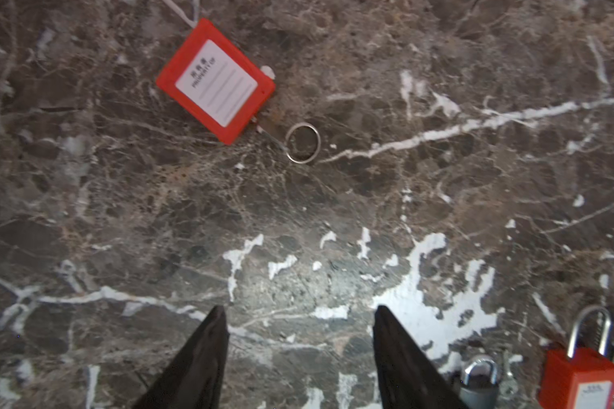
Suppose the red padlock at (580, 381) and the small dark padlock at (477, 389) switched positions. On which side of the red padlock at (580, 381) would the small dark padlock at (477, 389) then be, right or left?
=> right
With the photo rotated by one half turn, is the small dark padlock at (477, 389) to the left or right of the red padlock at (580, 381)?
=> right
